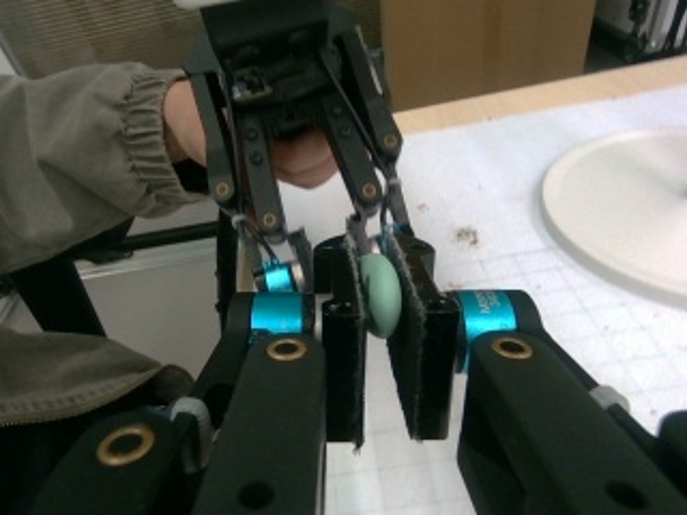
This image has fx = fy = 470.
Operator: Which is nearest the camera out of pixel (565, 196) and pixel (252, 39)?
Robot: pixel (252, 39)
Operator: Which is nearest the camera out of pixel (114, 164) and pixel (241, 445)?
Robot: pixel (241, 445)
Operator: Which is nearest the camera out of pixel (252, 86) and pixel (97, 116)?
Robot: pixel (252, 86)
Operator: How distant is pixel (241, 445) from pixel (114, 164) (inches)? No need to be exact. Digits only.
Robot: 11
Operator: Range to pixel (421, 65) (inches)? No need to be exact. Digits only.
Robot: 74
